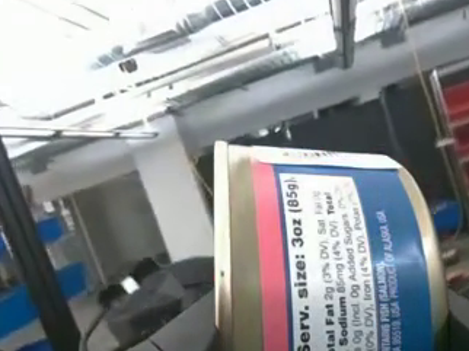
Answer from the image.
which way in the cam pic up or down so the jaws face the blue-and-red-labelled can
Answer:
Up.
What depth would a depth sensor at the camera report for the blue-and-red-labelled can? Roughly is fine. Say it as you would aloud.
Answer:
Eight centimetres.
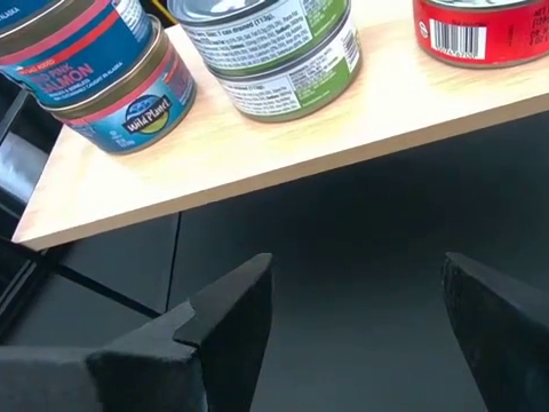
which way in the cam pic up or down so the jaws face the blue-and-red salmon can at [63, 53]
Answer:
Up.
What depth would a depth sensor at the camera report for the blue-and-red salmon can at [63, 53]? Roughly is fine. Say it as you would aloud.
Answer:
Eighteen centimetres.
